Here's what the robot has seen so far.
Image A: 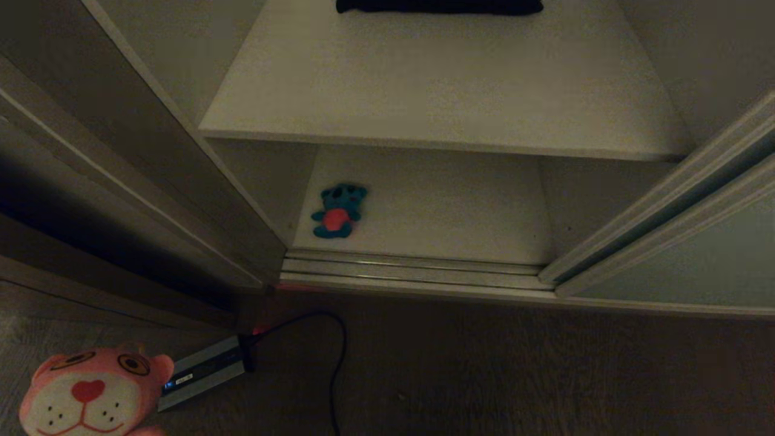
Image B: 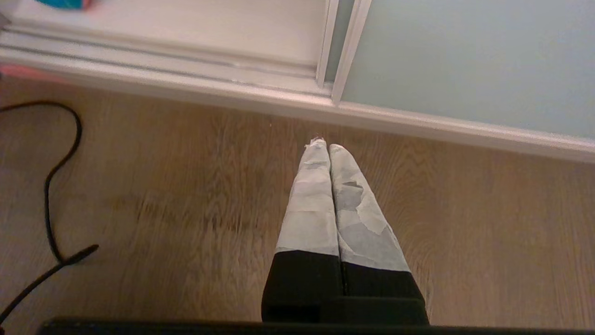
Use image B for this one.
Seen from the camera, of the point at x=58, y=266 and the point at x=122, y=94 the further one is the point at x=122, y=94.
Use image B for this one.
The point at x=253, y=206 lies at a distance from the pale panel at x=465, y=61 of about 19.8 inches.
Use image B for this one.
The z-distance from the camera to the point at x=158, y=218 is 26.3 inches.
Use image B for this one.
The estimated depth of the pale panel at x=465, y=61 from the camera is 19.3 inches.
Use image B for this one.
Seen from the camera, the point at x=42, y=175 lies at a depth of 26.7 inches.
